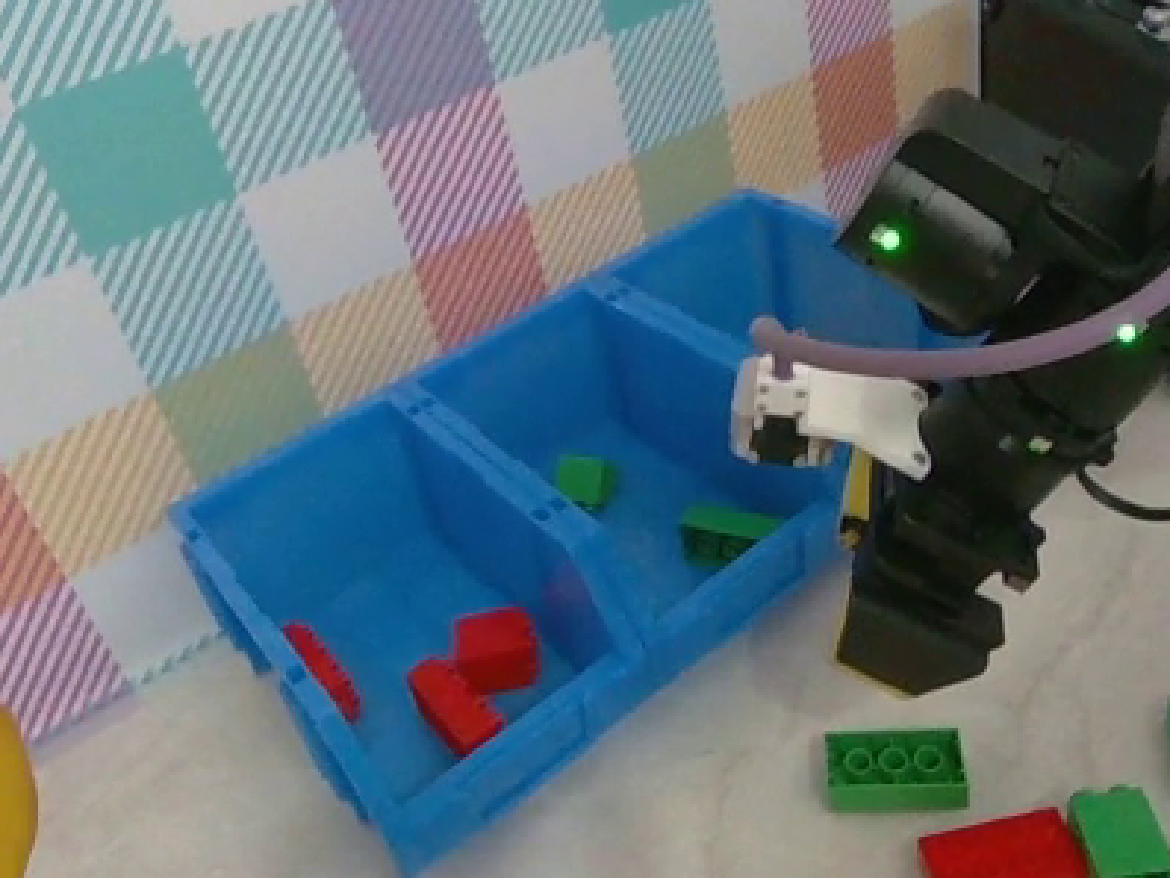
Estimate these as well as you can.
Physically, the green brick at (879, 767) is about 6.3 centimeters in length.
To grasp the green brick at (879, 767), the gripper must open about 3.4 centimeters.
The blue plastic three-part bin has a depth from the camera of 73.3 centimeters.
